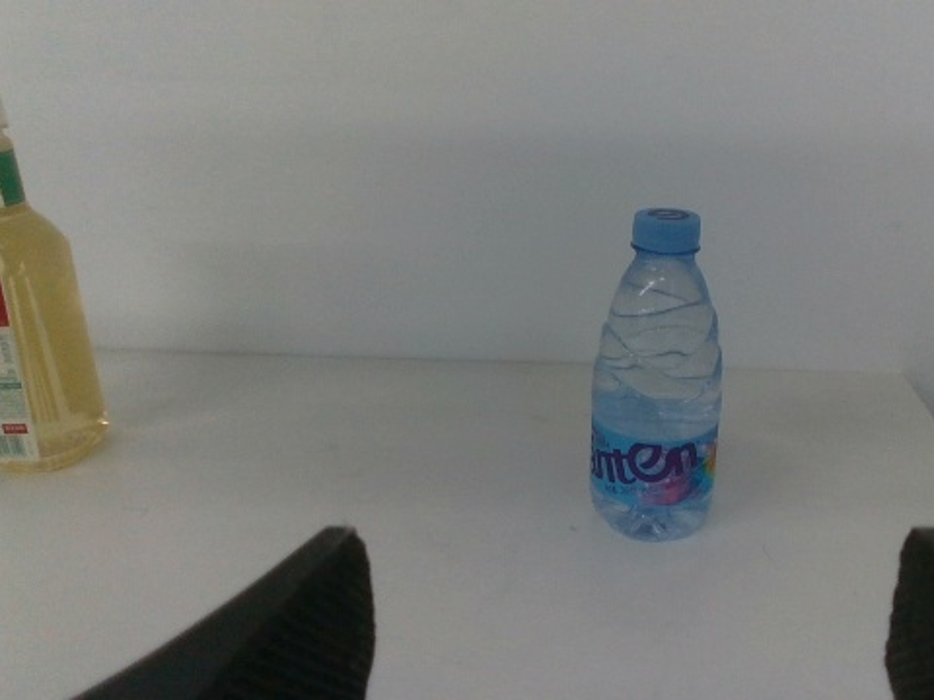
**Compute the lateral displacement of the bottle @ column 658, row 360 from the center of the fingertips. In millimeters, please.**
24 mm right

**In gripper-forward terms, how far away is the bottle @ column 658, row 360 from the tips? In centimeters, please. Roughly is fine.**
30 cm

